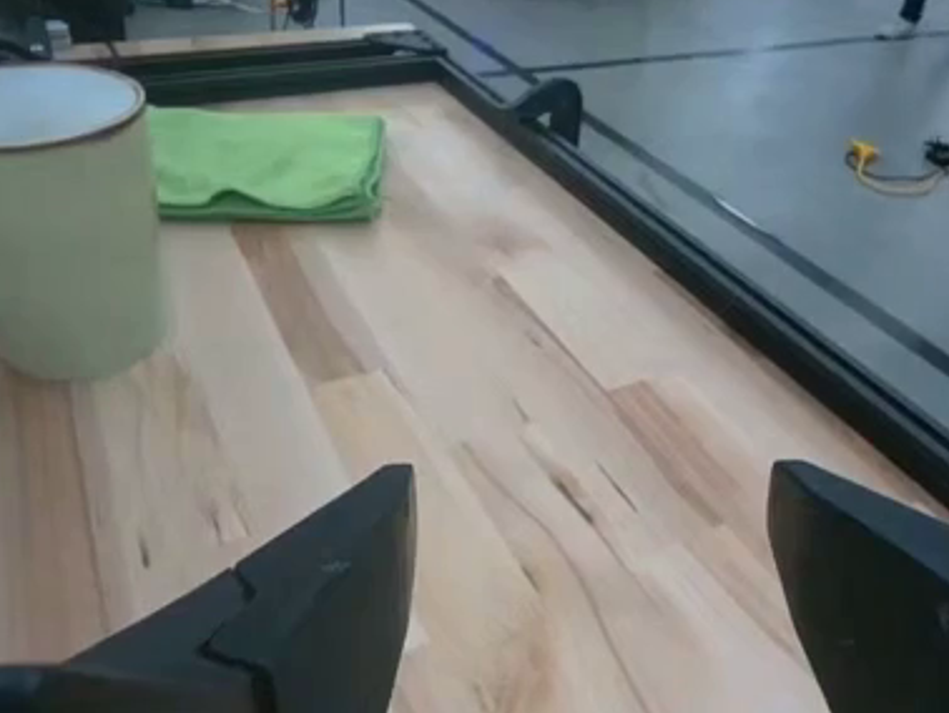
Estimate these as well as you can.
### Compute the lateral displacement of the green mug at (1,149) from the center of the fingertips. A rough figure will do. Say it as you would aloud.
twenty centimetres to the left

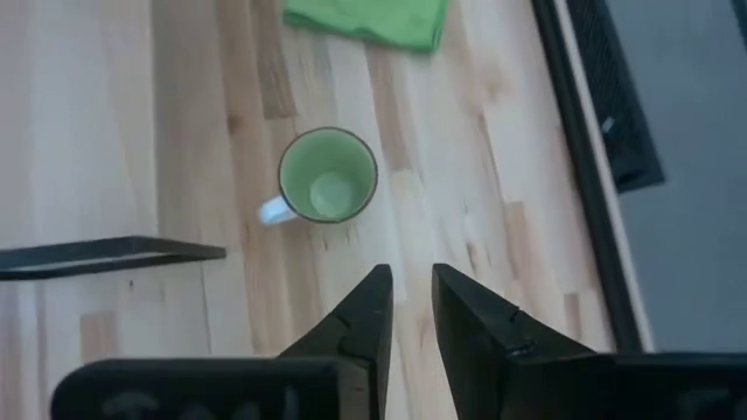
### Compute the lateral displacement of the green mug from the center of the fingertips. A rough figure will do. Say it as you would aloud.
six centimetres to the left

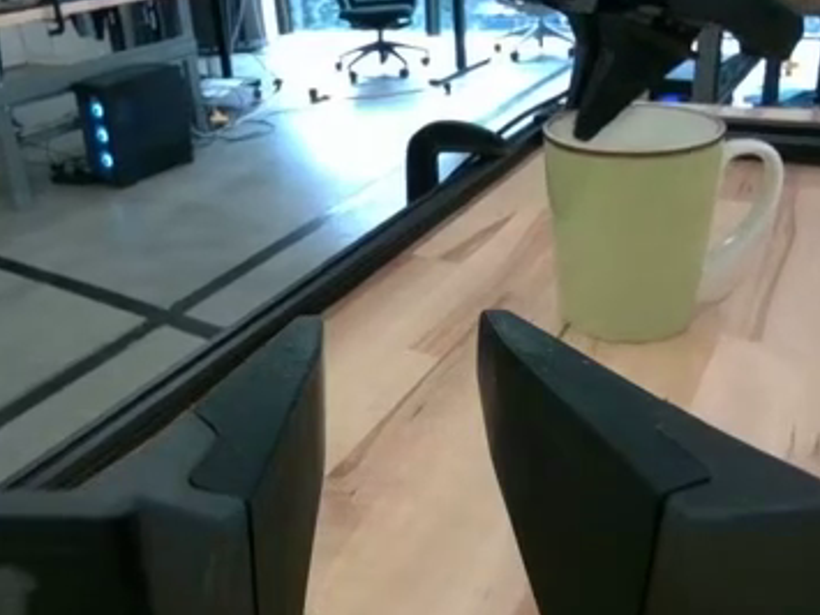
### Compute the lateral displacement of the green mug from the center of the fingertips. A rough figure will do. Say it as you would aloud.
fifteen centimetres to the right

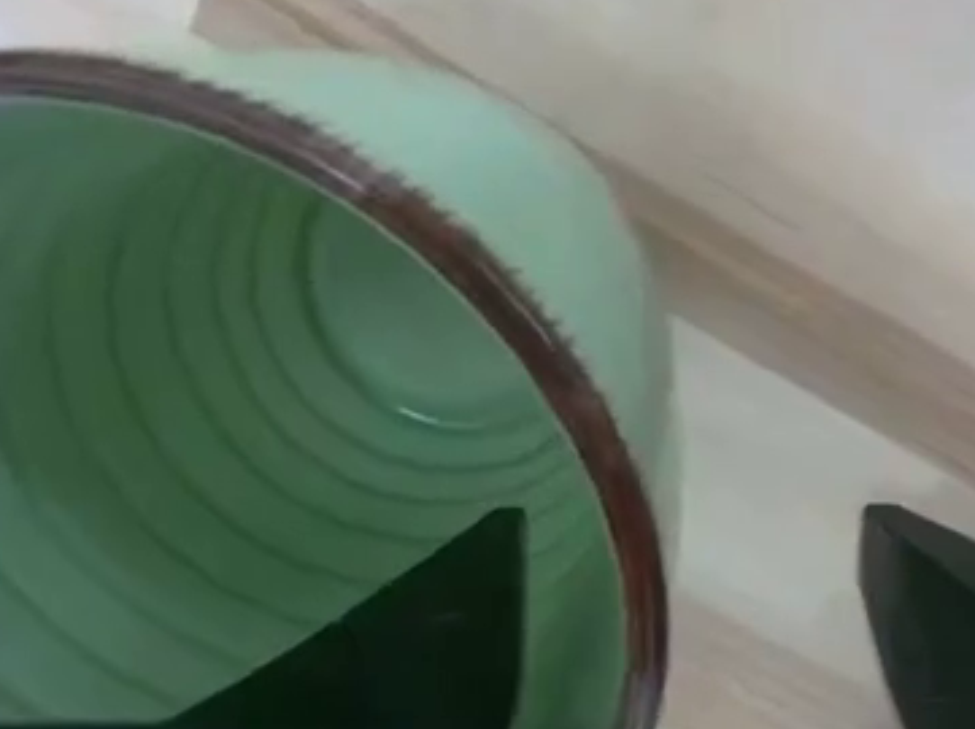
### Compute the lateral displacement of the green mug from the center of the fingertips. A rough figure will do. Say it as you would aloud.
seven centimetres to the left

